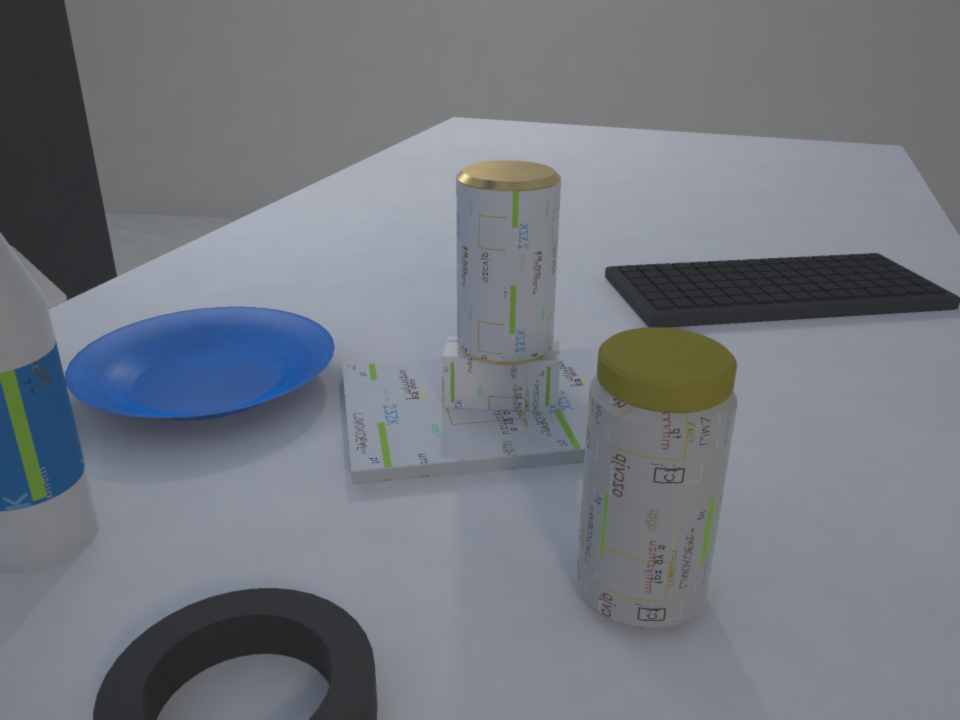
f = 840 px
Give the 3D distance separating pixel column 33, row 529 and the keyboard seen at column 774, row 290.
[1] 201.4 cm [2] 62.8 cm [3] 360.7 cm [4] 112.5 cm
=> 2
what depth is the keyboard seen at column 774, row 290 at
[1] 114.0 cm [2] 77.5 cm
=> 2
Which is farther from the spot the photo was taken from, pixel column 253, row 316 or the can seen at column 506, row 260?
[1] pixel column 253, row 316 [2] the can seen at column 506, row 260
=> 1
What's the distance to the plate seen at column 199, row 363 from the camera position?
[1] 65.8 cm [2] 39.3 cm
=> 1
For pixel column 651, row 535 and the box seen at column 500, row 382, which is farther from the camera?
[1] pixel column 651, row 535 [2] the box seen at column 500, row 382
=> 2
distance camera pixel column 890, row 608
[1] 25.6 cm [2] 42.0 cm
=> 2
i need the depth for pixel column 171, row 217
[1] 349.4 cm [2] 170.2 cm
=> 1
